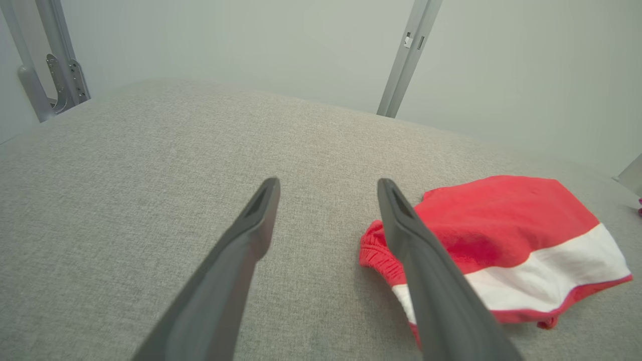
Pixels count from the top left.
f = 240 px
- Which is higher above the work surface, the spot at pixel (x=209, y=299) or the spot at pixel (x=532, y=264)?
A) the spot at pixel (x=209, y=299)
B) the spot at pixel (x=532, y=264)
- A)
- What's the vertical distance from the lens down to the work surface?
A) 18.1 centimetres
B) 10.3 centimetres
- A)
